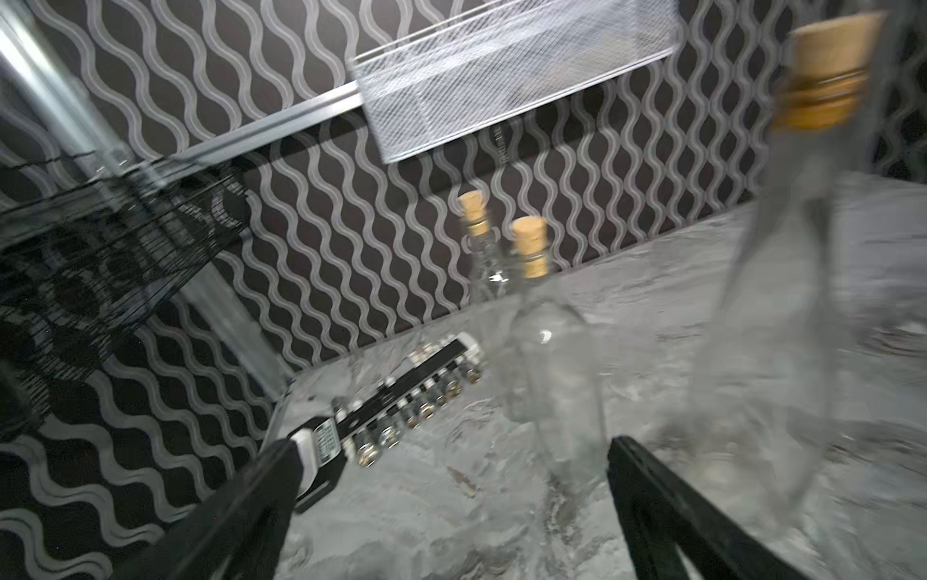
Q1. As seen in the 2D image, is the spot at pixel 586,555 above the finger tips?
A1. no

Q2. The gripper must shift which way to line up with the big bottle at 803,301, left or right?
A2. right

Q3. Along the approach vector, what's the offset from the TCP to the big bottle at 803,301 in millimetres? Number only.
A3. 84

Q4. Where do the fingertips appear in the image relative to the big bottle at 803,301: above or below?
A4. below

